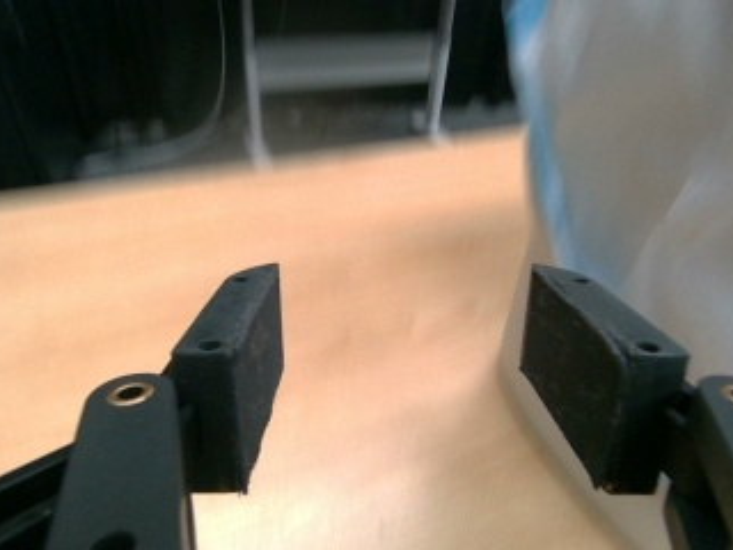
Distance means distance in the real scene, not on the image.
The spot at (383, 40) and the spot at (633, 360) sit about 1.986 m from each other.
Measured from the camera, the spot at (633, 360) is 0.070 m away.
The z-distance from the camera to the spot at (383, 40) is 1.846 m.
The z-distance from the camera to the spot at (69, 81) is 1.702 m.
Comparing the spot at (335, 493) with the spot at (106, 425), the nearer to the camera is the spot at (106, 425).
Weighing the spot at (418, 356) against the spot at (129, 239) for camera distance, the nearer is the spot at (418, 356).
